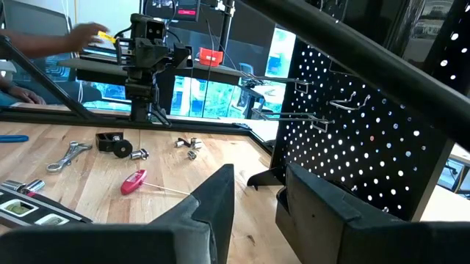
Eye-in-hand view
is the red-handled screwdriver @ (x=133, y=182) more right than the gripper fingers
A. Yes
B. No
B. No

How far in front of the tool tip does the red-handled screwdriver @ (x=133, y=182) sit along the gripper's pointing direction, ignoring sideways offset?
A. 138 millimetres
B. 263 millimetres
B. 263 millimetres

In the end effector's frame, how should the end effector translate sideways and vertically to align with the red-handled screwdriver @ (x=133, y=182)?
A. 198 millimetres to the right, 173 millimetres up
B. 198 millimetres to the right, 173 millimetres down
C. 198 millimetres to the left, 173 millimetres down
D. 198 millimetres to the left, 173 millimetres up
C. 198 millimetres to the left, 173 millimetres down

